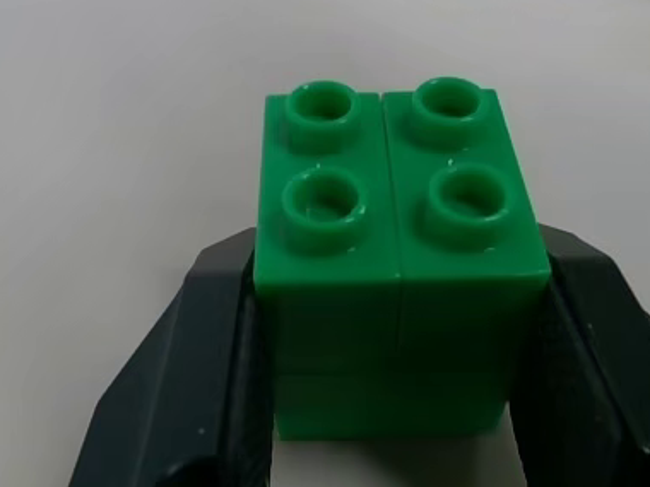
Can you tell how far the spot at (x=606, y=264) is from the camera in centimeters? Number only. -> 7.6
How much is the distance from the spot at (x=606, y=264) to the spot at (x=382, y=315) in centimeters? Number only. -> 2.6
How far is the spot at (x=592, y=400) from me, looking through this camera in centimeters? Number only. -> 6.4
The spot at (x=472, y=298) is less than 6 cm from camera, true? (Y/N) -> N
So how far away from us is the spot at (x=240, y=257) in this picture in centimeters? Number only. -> 8.2
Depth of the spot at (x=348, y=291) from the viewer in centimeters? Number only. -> 7.3
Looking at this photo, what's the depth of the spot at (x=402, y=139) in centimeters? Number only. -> 8.6
